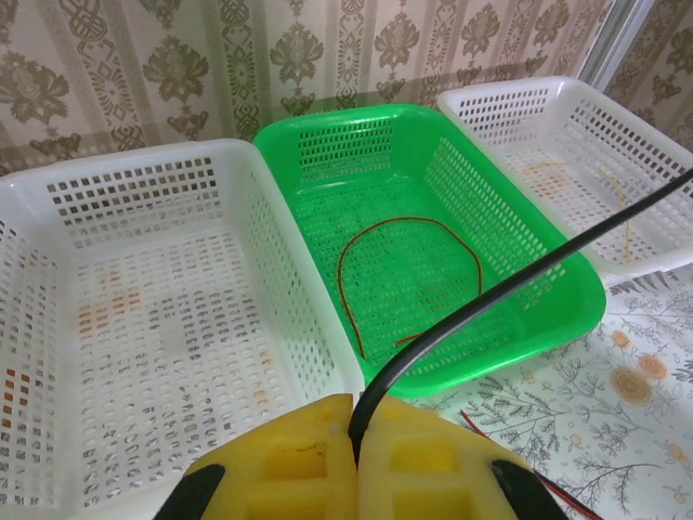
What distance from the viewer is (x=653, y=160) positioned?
22.06 inches

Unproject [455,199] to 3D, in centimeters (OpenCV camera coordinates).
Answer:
(13.6, -7.9, 54.6)

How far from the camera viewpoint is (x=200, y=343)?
0.415 meters

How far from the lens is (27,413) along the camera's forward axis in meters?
0.323

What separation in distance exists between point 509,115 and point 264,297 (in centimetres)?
47.2

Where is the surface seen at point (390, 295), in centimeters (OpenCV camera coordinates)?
(4.5, 3.9, 47.6)

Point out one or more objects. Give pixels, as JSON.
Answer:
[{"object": "red cable", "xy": [410, 218]}, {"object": "black cable", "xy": [509, 284]}]

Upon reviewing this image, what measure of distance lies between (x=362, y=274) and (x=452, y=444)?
424mm

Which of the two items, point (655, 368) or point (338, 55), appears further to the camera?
point (338, 55)

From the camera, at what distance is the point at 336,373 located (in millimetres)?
314

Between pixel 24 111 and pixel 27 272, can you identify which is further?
pixel 24 111

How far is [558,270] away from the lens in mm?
421

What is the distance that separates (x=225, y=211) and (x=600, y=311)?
1.347ft

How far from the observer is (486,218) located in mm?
501

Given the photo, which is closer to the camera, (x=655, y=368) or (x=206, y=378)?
(x=206, y=378)

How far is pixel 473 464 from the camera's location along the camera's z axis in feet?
0.207

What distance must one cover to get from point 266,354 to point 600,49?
758mm

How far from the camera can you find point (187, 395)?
0.383 metres
